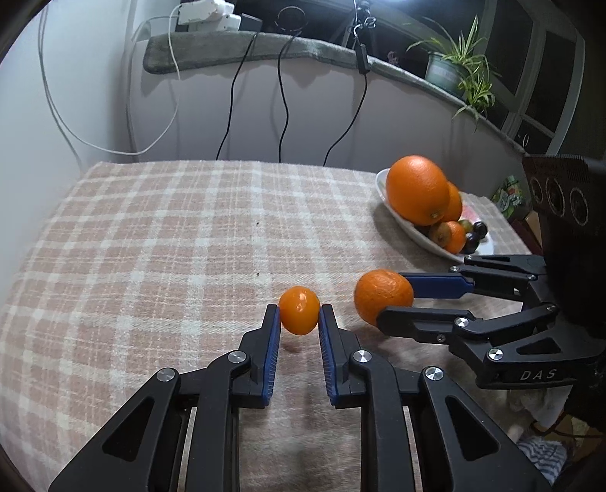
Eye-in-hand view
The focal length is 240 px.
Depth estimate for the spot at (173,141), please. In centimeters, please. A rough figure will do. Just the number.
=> 40
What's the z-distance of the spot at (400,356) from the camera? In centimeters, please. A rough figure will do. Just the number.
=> 15
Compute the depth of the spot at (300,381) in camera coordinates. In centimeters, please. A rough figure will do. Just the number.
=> 12
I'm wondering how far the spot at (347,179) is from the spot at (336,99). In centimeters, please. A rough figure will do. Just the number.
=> 23
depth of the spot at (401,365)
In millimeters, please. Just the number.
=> 142
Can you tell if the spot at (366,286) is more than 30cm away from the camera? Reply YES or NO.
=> NO
